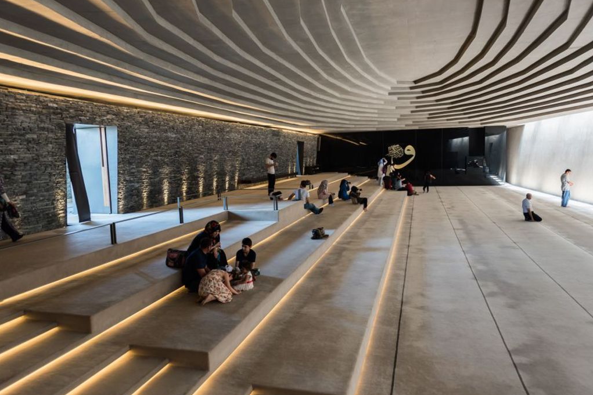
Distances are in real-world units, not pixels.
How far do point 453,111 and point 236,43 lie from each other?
546 inches

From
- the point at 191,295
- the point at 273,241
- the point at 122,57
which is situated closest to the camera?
the point at 191,295

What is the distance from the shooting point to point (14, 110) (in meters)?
7.12

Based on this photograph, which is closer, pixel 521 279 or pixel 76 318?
pixel 76 318

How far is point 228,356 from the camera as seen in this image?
4040 mm

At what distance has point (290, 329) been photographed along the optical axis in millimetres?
4677

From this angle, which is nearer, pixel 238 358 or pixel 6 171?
pixel 238 358

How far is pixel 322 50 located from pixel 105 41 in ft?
14.0

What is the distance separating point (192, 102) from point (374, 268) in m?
6.70

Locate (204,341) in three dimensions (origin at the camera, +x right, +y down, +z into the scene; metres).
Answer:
(-0.83, 1.30, 3.84)

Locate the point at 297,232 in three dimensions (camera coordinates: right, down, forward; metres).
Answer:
(0.02, 0.76, 9.17)

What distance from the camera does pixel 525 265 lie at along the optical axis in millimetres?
8175

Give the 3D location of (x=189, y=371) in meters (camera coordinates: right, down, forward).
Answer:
(-0.91, 1.48, 3.62)

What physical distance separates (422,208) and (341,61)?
874cm

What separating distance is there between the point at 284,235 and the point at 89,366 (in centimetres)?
568

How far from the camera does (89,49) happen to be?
5.93 m

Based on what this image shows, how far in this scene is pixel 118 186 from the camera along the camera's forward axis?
1011 cm

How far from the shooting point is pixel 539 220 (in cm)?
1289

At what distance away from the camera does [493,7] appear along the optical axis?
6453mm

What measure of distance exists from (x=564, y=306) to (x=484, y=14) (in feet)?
14.8

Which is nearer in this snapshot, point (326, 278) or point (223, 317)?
point (223, 317)

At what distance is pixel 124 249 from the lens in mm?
6256

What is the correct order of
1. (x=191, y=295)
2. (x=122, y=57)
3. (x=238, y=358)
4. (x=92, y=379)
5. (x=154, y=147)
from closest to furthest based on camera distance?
(x=92, y=379)
(x=238, y=358)
(x=191, y=295)
(x=122, y=57)
(x=154, y=147)
